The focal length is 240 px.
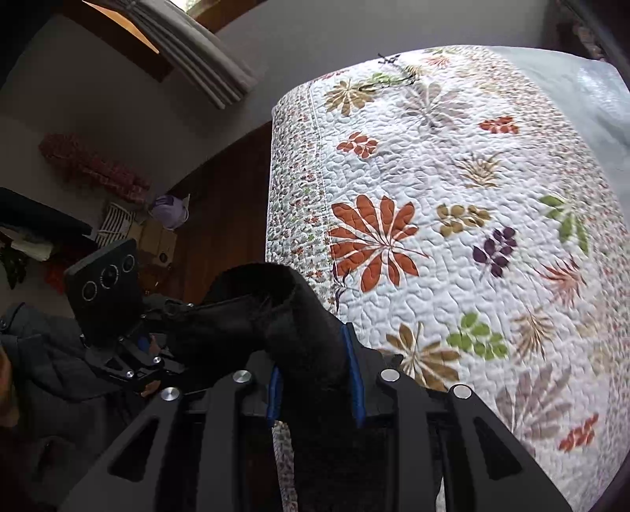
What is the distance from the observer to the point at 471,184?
328 millimetres

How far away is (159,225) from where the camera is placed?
4.849 feet

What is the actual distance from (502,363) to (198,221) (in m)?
1.769

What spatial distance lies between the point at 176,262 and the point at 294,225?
57.16 inches

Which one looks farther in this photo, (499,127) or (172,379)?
(499,127)

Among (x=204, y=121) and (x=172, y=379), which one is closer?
(x=172, y=379)

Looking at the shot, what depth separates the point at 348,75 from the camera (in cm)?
49.7

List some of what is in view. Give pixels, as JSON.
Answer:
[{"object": "pants", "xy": [276, 323]}]

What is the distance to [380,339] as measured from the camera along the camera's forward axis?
13.07 inches

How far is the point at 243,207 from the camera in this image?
136.2cm

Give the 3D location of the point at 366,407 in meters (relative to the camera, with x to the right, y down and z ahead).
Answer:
(0.017, 0.046, 0.069)

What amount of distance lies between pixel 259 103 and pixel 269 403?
4.513 ft

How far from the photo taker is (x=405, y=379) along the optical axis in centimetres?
7.7

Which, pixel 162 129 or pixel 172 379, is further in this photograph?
pixel 162 129

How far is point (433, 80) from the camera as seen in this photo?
1.287ft

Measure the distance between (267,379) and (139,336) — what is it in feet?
0.631

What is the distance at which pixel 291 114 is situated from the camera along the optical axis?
21.64 inches

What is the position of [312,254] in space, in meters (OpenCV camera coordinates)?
(-0.005, -0.023, 0.415)
